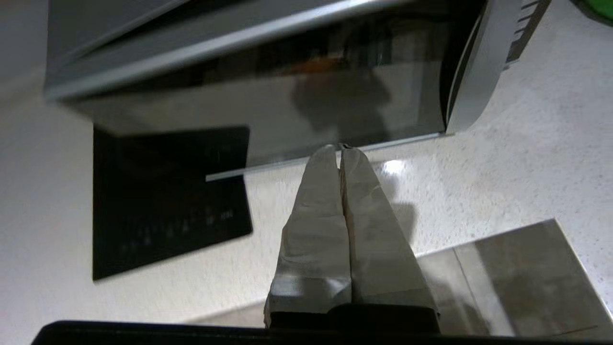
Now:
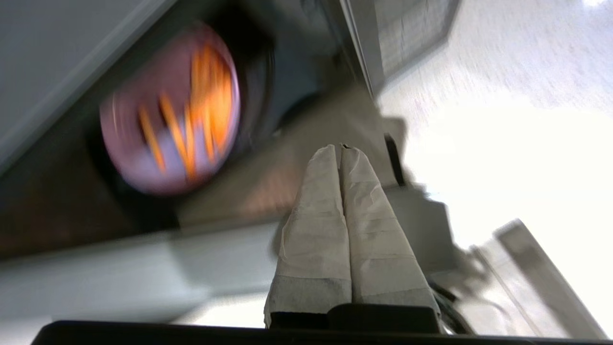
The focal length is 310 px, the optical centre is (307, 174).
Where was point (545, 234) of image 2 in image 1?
[584, 252]
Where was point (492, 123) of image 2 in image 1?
[548, 143]
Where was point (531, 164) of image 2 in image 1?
[580, 186]
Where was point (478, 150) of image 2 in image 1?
[532, 163]
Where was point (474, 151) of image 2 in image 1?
[528, 163]
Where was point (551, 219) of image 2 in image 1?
[593, 239]
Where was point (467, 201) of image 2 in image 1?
[512, 204]
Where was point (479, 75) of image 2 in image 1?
[544, 103]
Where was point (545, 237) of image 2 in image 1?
[584, 255]
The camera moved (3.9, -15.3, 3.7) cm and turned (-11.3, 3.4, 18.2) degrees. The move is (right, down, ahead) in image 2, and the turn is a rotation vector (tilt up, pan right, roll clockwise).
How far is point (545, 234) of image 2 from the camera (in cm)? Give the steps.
Match in image 1: (584, 252)
Lens distortion: small
Corrected for the turn = (584, 252) rotated by (11.3, -3.4, -18.2) degrees = (553, 106)
Parallax in y = 106 - 234 = -128 px
Pixels from centre = 106 - 174 = -68 px
Depth = (focal length * move down - pixels from centre * move ahead) / parallax = (310 * (-15.3) - (-68) * 3.7) / (-128) = (-4743 - (-251.6)) / (-128) = -4491.4 / (-128) = 35.1 cm
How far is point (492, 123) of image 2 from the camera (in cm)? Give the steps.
Match in image 1: (548, 143)
Lens distortion: small
Corrected for the turn = (548, 143) rotated by (11.3, -3.4, -18.2) degrees = (503, 9)
Parallax in y = 9 - 123 = -114 px
Pixels from centre = 9 - 174 = -165 px
Depth = (focal length * move down - pixels from centre * move ahead) / parallax = (310 * (-15.3) - (-165) * 3.7) / (-114) = (-4743 - (-610.5)) / (-114) = -4132.5 / (-114) = 36.2 cm
